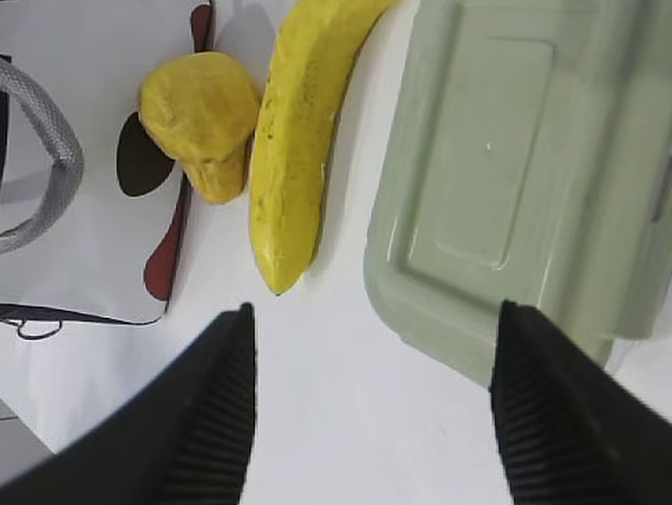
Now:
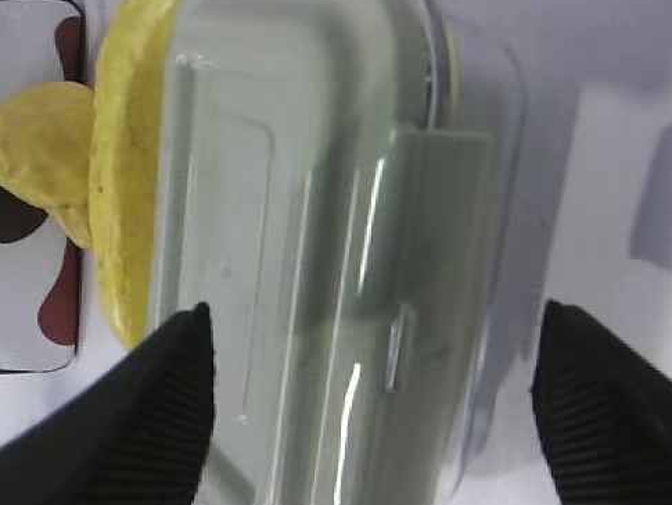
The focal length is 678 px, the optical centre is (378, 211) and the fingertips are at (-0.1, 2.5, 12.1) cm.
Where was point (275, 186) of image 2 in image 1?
[556, 82]
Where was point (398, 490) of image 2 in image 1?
[643, 300]
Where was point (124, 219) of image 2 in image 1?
[288, 163]
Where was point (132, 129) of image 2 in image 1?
[306, 86]
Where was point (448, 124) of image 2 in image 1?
out of view
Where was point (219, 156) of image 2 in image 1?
[484, 71]
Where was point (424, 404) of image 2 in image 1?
[667, 238]
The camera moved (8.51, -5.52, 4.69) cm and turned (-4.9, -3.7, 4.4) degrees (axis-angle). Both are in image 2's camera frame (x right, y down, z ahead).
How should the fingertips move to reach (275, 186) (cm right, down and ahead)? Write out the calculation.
In image 1: (556, 82)
Lens distortion: small
With the camera's turn undone = (556, 82) rotated by (4.9, 3.7, -4.4) degrees = (595, 2)
Parallax in x = 595 − 275 = 320 px
Pixels from centre = 595 − 378 = 217 px
Depth = (focal length × move right − pixels from centre × move ahead) / parallax = (678 × 8.51 − 217 × 4.69) / 320 = (5769.78 − 1017.73) / 320 = 4752.05 / 320 = 14.9 cm
Right of the camera = (x − centre x) × depth / focal length = (275 − 378) × 14.9 / 678 = -2.3 cm
Down from the camera = (y − centre y) × depth / focal length = (186 − 211) × 14.9 / 678 = -0.5 cm
Offset = (right, down, depth) − fingertips = (-2.3, -0.5, 14.9) − (-0.1, 2.5, 12.1) = (-2.2, -3.0, 2.8) cm
Between the fingers? no
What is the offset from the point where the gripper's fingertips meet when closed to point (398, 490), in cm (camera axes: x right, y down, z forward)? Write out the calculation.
In image 1: (643, 300)
Lens distortion: small
With the camera's turn undone = (643, 300) rotated by (4.9, 3.7, -4.4) degrees = (697, 221)
Parallax in x = 697 − 398 = 299 px
Pixels from centre = 697 − 378 = 319 px
Depth = (focal length × move right − pixels from centre × move ahead) / parallax = (678 × 8.51 − 319 × 4.69) / 299 = (5769.78 − 1496.11) / 299 = 4273.67 / 299 = 14.3 cm
Right of the camera = (x − centre x) × depth / focal length = (398 − 378) × 14.3 / 678 = 0.4 cm
Down from the camera = (y − centre y) × depth / focal length = (490 − 211) × 14.3 / 678 = 5.9 cm
Offset = (right, down, depth) − fingertips = (0.4, 5.9, 14.3) − (-0.1, 2.5, 12.1) = (0.5, 3.4, 2.2) cm
Between the fingers? no
